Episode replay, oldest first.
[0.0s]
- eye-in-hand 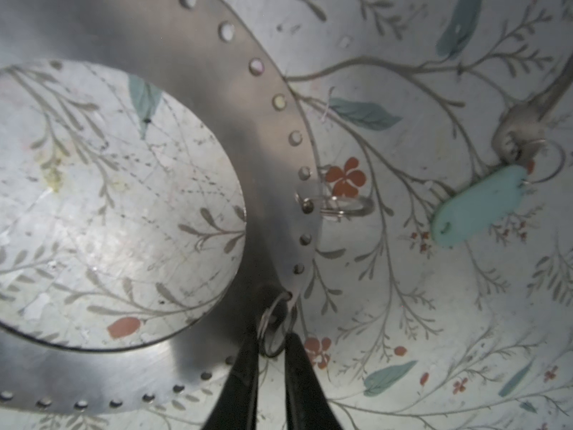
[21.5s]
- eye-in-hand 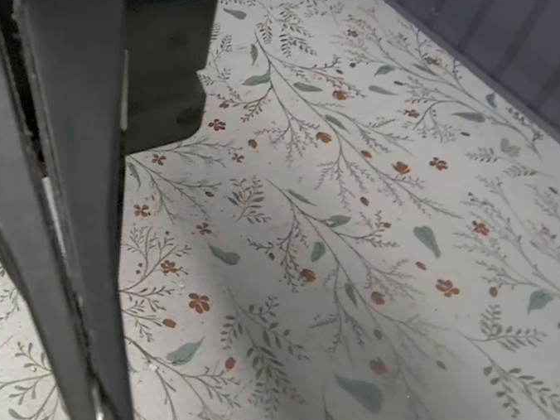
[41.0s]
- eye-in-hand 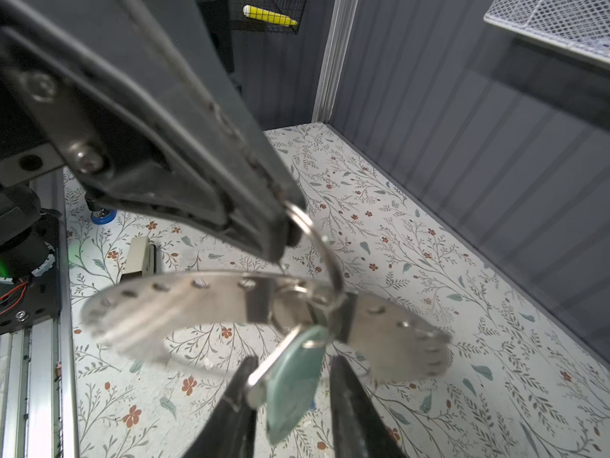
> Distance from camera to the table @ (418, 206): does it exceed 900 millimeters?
no
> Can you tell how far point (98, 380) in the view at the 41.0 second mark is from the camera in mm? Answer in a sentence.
The range from the camera to point (98, 380) in the view at the 41.0 second mark is 312 millimeters.
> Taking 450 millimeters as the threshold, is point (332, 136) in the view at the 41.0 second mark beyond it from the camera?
yes
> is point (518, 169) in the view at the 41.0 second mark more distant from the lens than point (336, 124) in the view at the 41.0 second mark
no
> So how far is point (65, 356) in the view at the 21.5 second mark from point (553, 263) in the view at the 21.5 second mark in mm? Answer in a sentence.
The estimated distance from point (553, 263) in the view at the 21.5 second mark to point (65, 356) in the view at the 21.5 second mark is 529 millimeters.
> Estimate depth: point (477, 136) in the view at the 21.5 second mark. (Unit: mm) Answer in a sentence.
The z-distance from the camera to point (477, 136) in the view at the 21.5 second mark is 651 millimeters.
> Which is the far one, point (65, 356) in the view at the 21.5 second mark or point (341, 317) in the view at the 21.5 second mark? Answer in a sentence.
Of point (65, 356) in the view at the 21.5 second mark and point (341, 317) in the view at the 21.5 second mark, the more remote from the camera is point (341, 317) in the view at the 21.5 second mark.
